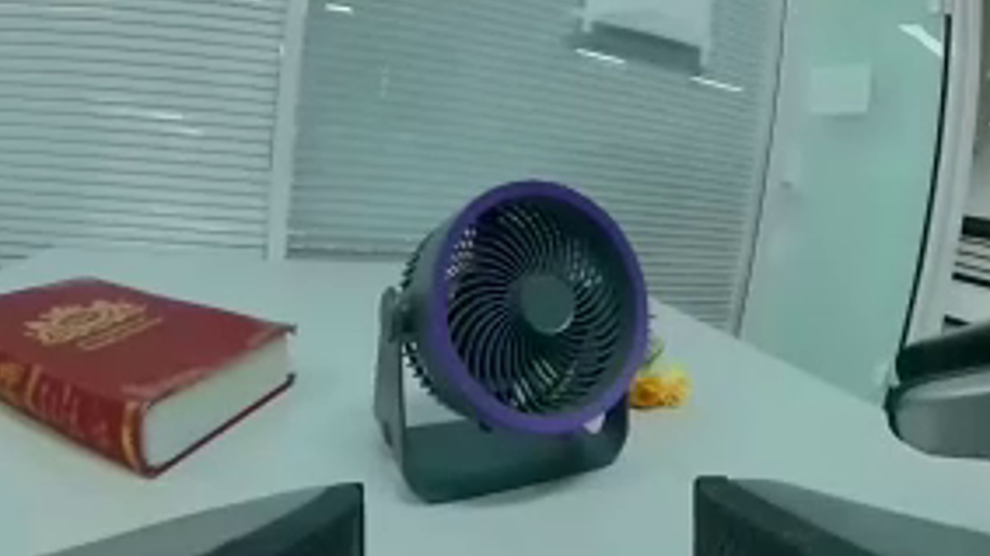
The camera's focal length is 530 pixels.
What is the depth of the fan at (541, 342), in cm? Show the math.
True size ≈ 17.0 cm
Opposite edges: (379, 342), (645, 342)
Apparent size = 645 - 379 = 266 px
Distance from the camera = focal length * true size / apparent size = 530 * 17.0 / 266 = 33.9 cm
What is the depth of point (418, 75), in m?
0.932
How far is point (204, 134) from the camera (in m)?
0.799
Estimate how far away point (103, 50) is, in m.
0.709
